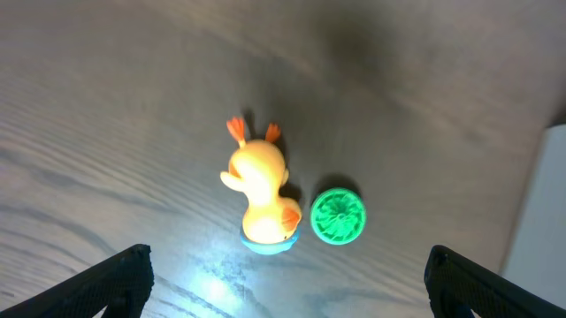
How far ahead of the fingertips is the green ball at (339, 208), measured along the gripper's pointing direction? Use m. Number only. 0.149
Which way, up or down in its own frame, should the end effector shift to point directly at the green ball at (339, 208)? down
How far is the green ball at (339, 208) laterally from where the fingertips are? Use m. 0.050 to the right
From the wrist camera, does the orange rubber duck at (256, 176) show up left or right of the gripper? left
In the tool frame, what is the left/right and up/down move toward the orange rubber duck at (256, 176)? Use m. 0.024 to the left and 0.050 down
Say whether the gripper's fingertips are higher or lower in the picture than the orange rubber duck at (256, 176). lower
